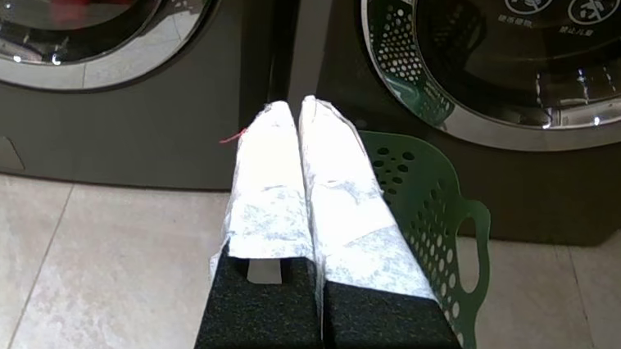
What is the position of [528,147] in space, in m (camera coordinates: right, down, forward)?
(0.324, -0.042, 0.832)

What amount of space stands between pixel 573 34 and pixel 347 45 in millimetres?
281

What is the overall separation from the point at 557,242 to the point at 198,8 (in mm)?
842

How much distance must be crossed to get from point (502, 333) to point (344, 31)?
2.103ft

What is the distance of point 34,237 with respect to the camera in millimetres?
995

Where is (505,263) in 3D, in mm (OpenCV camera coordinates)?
(380, 173, 1103)

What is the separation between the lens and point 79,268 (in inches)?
38.35

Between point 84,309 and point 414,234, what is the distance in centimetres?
59.5

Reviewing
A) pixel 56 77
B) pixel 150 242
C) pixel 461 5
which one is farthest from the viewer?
pixel 150 242

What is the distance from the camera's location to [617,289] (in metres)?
1.102

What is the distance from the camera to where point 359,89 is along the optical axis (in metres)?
0.797

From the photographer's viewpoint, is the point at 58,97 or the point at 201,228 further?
the point at 201,228

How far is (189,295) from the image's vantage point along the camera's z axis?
978 millimetres

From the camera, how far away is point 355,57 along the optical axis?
746mm

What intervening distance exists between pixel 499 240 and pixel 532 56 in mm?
497

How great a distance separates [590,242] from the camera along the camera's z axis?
44.25 inches

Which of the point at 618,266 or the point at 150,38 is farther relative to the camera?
the point at 618,266

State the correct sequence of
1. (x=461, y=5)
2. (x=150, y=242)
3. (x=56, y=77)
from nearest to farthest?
(x=461, y=5)
(x=56, y=77)
(x=150, y=242)

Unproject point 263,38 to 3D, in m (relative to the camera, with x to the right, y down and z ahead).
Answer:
(-0.071, -0.204, 0.781)

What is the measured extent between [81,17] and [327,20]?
358 millimetres

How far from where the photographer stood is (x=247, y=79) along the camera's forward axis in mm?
838

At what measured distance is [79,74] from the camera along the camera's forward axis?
0.790 meters

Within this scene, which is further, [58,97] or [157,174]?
[157,174]
